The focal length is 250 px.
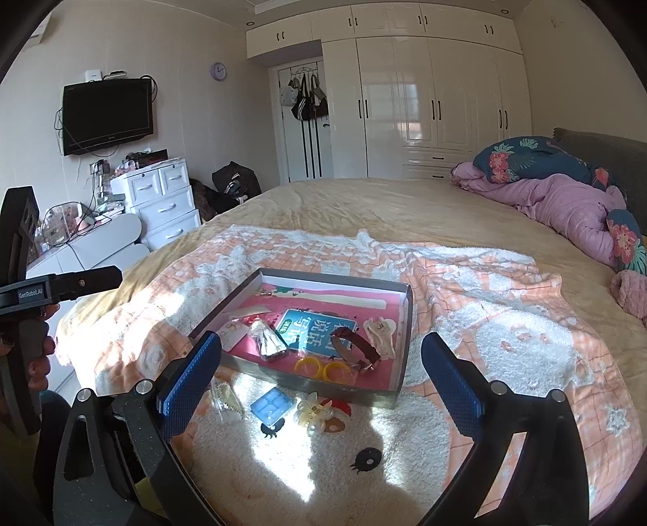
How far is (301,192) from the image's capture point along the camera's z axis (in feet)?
4.52

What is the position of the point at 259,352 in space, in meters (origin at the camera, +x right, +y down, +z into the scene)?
(-0.092, 0.128, 0.344)

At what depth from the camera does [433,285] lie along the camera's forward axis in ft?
1.37

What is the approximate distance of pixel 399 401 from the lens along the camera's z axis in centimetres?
25.5

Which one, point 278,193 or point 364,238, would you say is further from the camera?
point 278,193

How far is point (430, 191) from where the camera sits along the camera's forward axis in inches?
50.95

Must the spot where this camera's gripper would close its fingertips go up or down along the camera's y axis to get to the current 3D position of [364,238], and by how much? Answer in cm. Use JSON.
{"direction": "up", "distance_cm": 10.8}

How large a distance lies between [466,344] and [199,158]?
2479mm

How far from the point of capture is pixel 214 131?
2115 millimetres

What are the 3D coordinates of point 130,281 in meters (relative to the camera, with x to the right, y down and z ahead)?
(-0.540, 0.045, 0.550)

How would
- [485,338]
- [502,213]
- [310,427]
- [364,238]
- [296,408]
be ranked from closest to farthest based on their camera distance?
[310,427] → [296,408] → [485,338] → [364,238] → [502,213]

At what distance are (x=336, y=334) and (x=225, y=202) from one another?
1875 millimetres

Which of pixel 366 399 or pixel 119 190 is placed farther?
pixel 119 190

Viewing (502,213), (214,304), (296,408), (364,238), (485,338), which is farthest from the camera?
(502,213)

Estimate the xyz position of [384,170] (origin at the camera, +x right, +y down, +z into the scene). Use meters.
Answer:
(0.702, -1.057, 2.552)

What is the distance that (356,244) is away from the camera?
0.67 m

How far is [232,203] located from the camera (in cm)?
195.4

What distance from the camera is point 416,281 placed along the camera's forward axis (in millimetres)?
466

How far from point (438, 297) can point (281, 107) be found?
360.1 centimetres

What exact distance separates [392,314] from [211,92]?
269.7cm

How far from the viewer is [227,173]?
7.423 feet

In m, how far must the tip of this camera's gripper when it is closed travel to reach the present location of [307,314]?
0.29

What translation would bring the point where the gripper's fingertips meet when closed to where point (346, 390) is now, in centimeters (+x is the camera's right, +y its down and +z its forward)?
(2.7, 10.1, 11.9)

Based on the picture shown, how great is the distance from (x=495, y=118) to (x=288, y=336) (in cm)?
293.8

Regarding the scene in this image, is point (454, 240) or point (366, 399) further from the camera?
point (454, 240)

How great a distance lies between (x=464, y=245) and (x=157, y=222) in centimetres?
168.9

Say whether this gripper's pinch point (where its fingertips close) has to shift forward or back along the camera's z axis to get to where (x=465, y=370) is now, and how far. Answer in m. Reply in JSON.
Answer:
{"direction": "back", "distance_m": 0.056}
